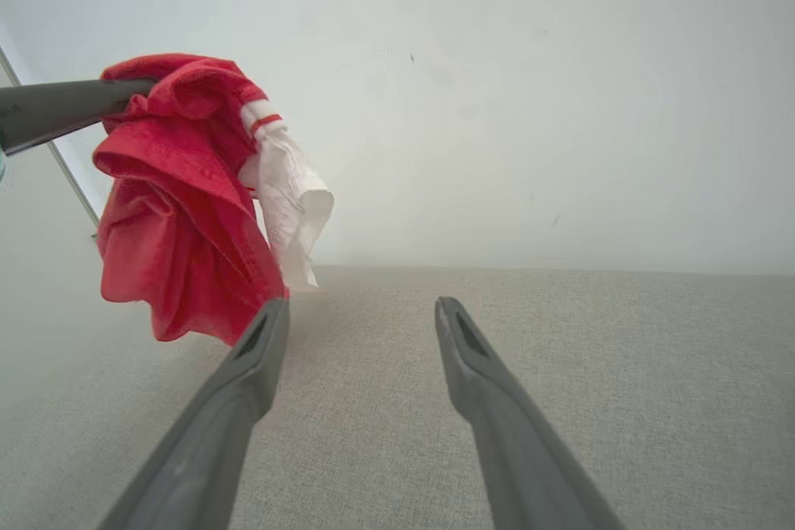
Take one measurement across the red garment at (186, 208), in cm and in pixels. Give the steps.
Real size ~ 17.7 cm
Edges: (174, 54), (196, 331)
Apparent size = sqrt((196 - 174)**2 + (331 - 54)**2) = 278 px
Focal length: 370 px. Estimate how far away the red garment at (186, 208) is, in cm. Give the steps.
Depth = focal length * real size / apparent size = 370 * 17.7 / 278 = 23.6 cm
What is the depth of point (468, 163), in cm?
53.1
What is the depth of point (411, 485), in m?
0.227
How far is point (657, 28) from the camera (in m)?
0.378
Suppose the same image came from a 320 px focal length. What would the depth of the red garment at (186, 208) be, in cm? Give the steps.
Depth = focal length * real size / apparent size = 320 * 17.7 / 278 = 20.4 cm
